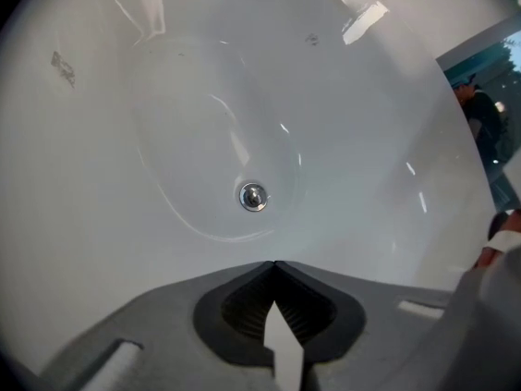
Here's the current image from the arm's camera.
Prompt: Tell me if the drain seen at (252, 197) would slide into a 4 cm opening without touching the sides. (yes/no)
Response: no

